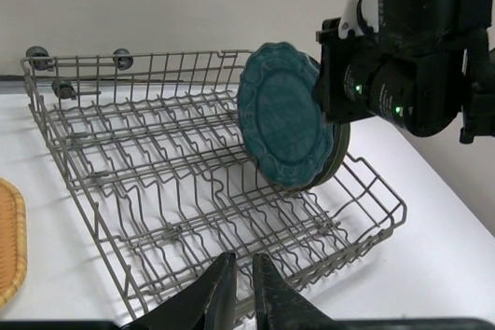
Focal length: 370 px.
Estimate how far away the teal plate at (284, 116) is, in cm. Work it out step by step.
True size ≈ 20.8 cm
Edges: (265, 44), (301, 187)
Size in the image = sqrt((301 - 265)^2 + (187 - 44)^2) = 147 px
Depth = focal length * true size / size in the image = 370 * 20.8 / 147 = 52.4 cm
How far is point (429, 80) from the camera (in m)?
0.263
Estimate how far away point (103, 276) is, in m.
0.436
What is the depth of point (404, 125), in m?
0.285
